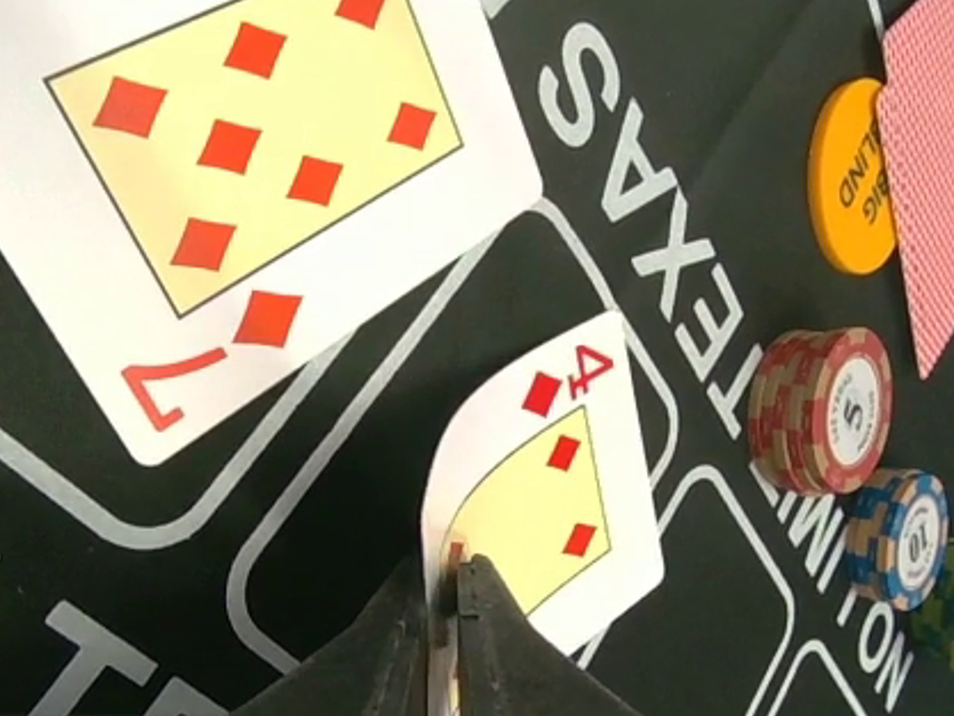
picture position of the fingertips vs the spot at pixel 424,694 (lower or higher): Higher
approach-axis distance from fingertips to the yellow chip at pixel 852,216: 12 cm
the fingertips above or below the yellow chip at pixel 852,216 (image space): Below
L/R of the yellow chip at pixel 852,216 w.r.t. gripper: Right
